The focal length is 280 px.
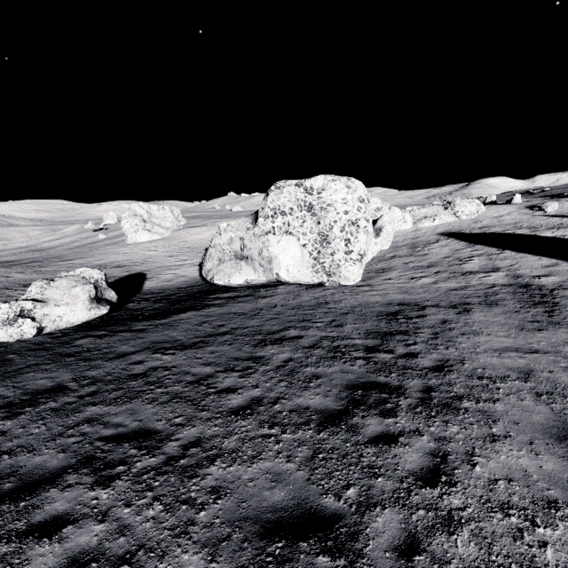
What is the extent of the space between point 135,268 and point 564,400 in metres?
41.4

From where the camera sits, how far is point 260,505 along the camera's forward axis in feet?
14.8

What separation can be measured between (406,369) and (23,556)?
861cm

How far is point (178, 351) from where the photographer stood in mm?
10602

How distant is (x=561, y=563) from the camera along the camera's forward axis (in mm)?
3590

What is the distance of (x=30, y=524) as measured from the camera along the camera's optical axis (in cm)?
436

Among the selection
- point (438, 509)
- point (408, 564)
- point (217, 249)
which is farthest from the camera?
point (217, 249)

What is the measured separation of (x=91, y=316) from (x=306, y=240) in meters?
13.0

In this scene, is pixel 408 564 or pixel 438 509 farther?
pixel 438 509

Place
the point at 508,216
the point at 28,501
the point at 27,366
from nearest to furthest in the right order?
the point at 28,501 → the point at 27,366 → the point at 508,216

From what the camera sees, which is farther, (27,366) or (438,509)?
(27,366)

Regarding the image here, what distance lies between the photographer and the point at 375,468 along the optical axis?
5.09m

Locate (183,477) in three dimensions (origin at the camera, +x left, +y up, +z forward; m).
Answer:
(1.80, -3.46, 5.07)

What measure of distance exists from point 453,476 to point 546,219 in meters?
36.9

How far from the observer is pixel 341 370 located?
8562 mm

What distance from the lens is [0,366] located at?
10094 mm

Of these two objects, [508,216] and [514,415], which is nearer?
[514,415]

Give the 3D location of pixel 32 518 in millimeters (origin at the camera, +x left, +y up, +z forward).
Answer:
(3938, -3674, 4445)

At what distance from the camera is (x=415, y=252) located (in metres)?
26.9

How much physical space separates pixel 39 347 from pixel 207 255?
13.9 m

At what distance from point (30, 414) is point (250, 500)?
20.8ft

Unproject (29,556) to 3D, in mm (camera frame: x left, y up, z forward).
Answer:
(3501, -3757, 3910)

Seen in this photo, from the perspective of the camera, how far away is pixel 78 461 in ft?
18.2
